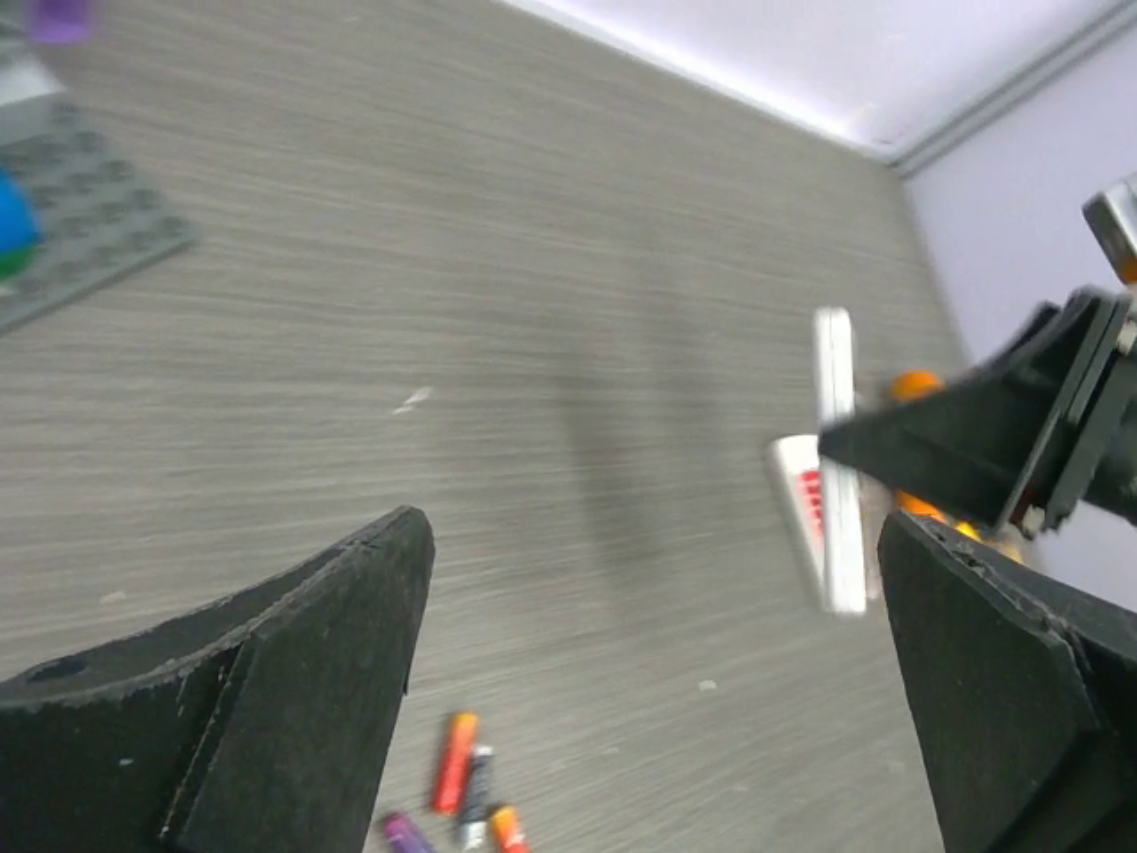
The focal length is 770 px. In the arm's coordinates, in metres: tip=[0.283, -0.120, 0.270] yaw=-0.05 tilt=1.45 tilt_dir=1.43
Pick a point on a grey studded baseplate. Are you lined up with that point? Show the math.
Grey studded baseplate: at (114, 230)
Where the gripper would land, going straight down: (276, 718)
Gap right in the picture ≈ -0.122 m
Gap up in the picture ≈ 0.187 m
Picture right, in the arm's axes = (cos(yaw), sin(yaw)) = (cos(-0.05), sin(-0.05)) = (0.999, -0.050)
Picture up, in the arm's axes = (-sin(yaw), cos(yaw)) = (0.050, 0.999)
Move = gap right * picture right + gap up * picture up = -0.122 * (0.999, -0.050) + 0.187 * (0.050, 0.999) = (-0.113, 0.193) m
Target = tip + move = (0.283, -0.120) + (-0.113, 0.193) = (0.170, 0.073) m
Length of the move = sqrt((-0.113)^2 + 0.193^2) = 0.224 m
Lined up (within 0.02 m)? 0.224 >= 0.02, so no
